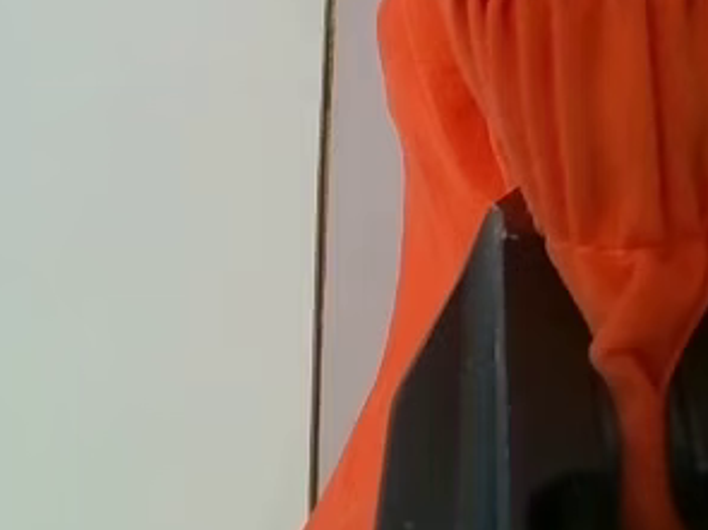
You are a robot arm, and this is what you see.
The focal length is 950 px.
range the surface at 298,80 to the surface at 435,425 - 0.303 metres.
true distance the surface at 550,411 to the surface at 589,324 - 0.008 metres.
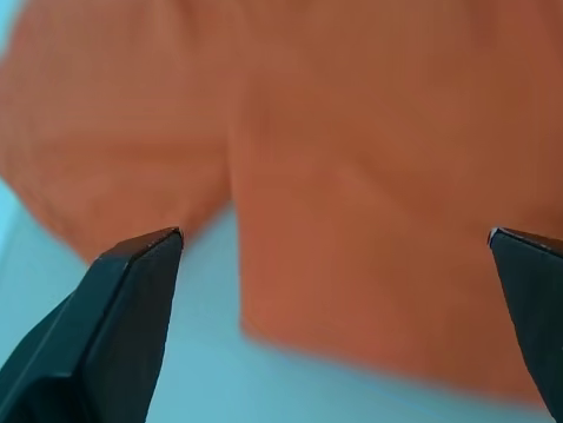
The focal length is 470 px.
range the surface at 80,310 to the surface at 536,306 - 0.079 metres.
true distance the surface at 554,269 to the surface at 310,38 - 0.213 metres.
